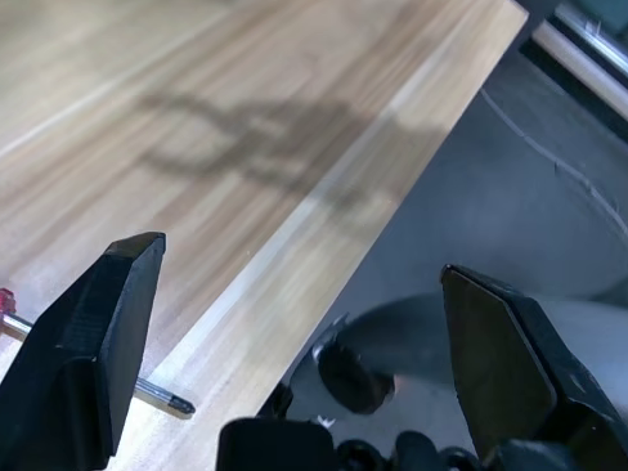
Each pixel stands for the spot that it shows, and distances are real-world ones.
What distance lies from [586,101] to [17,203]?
1.908 meters

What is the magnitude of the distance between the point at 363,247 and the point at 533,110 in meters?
1.556

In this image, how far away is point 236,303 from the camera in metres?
0.281

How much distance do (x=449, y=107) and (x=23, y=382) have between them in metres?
0.432

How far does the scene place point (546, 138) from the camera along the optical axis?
1.635 m

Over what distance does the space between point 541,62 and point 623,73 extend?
0.825 ft

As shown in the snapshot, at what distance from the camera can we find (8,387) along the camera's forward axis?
2.71 inches

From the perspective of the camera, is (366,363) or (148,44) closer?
(148,44)

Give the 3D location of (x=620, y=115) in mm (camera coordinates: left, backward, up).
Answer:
(-1014, -1753, 399)

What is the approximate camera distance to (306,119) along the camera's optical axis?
1.230 ft

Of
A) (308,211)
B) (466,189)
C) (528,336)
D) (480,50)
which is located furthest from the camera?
(466,189)

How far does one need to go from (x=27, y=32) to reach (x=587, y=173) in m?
1.664

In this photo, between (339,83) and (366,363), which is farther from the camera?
(366,363)

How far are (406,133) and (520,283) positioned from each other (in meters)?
1.016

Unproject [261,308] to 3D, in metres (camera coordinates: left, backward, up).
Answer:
(0.030, -0.285, -0.041)

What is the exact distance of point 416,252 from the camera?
1208 mm

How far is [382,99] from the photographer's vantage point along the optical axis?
0.419m

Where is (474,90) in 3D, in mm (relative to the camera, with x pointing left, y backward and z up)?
(-146, -478, 133)

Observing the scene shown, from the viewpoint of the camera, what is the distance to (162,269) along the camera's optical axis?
0.900 feet

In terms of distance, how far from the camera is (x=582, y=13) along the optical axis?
1780mm

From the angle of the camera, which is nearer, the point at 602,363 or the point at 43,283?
the point at 43,283

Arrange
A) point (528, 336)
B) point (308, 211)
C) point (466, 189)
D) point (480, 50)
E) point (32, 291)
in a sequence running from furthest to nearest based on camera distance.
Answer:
1. point (466, 189)
2. point (480, 50)
3. point (308, 211)
4. point (32, 291)
5. point (528, 336)

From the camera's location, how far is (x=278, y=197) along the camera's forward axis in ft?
1.078
